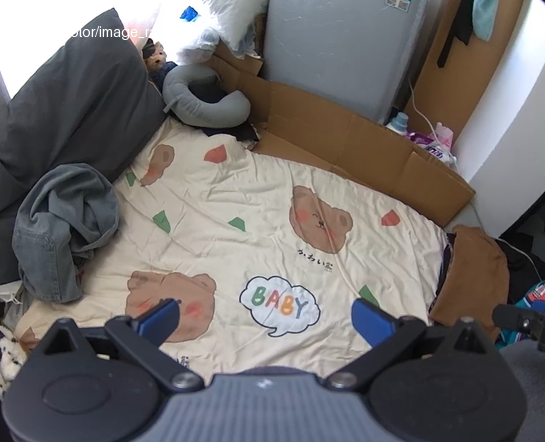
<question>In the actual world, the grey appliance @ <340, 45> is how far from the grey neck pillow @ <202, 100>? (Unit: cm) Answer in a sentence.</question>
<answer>The distance from the grey appliance @ <340, 45> to the grey neck pillow @ <202, 100> is 45 centimeters.</answer>
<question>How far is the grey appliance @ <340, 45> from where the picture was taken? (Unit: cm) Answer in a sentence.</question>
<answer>The photo places the grey appliance @ <340, 45> at a depth of 64 centimeters.</answer>
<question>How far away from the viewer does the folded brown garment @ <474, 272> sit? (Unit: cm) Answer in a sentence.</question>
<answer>Measured from the camera, the folded brown garment @ <474, 272> is 56 centimeters away.</answer>
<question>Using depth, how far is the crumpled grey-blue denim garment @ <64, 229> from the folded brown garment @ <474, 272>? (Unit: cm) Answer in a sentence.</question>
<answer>The Euclidean distance from the crumpled grey-blue denim garment @ <64, 229> to the folded brown garment @ <474, 272> measures 101 centimeters.</answer>
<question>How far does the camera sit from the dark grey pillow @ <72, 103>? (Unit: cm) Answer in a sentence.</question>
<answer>The distance from the camera to the dark grey pillow @ <72, 103> is 48 centimeters.</answer>
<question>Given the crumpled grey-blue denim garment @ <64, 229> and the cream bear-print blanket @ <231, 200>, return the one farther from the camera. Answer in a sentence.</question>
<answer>Between the crumpled grey-blue denim garment @ <64, 229> and the cream bear-print blanket @ <231, 200>, the object deeper in the scene is the cream bear-print blanket.</answer>
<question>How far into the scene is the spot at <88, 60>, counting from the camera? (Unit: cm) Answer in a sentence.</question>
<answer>From the lens, the spot at <88, 60> is about 47 centimeters away.</answer>
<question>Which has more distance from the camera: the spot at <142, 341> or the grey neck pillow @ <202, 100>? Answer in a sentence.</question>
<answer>Ranking the grey neck pillow @ <202, 100> and the spot at <142, 341> by depth, the farther comes out as the grey neck pillow @ <202, 100>.</answer>
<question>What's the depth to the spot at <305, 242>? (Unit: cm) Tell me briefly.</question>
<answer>The spot at <305, 242> sits 68 centimeters from the camera.</answer>
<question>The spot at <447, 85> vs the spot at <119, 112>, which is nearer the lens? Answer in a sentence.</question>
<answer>Between the spot at <119, 112> and the spot at <447, 85>, the nearer to the camera turns out to be the spot at <119, 112>.</answer>
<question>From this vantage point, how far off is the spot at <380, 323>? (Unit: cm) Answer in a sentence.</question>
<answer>The photo places the spot at <380, 323> at a depth of 10 centimeters.</answer>
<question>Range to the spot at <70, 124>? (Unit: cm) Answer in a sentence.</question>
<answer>The z-distance from the camera to the spot at <70, 124> is 49 centimeters.</answer>
